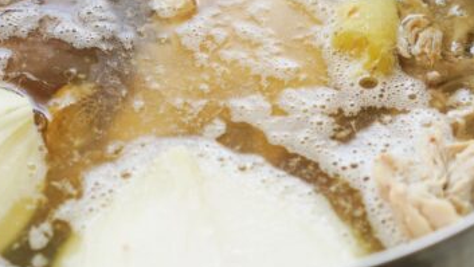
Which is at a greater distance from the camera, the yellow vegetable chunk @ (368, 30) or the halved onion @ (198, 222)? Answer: The yellow vegetable chunk.
